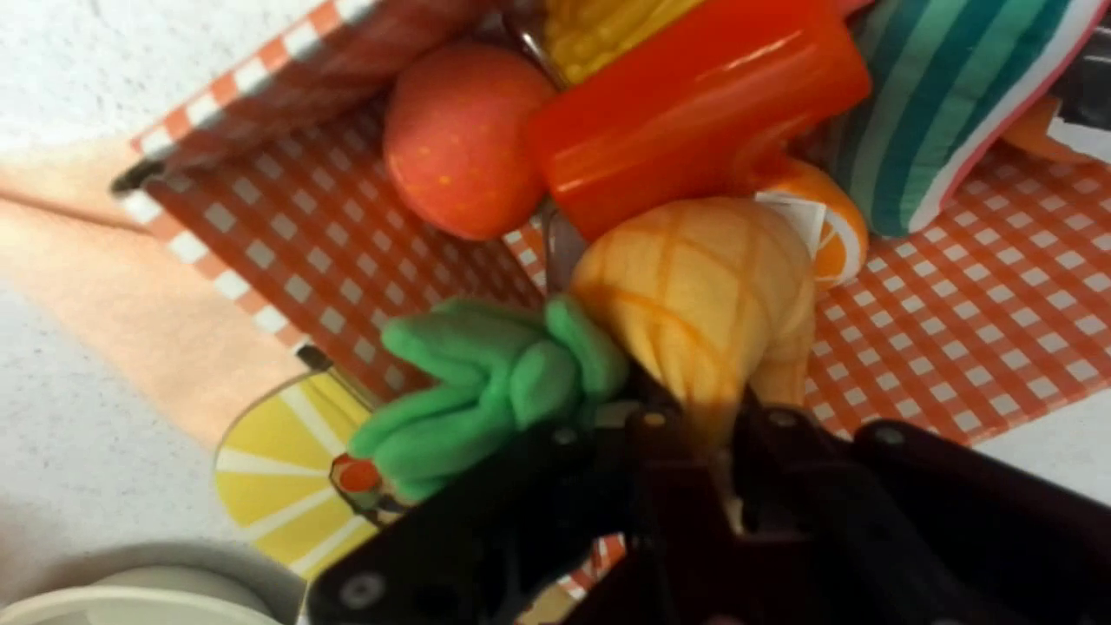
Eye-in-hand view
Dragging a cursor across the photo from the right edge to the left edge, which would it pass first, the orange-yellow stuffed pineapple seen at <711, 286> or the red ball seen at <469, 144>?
The orange-yellow stuffed pineapple.
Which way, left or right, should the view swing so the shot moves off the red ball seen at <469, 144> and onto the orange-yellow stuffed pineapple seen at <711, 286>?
Right.
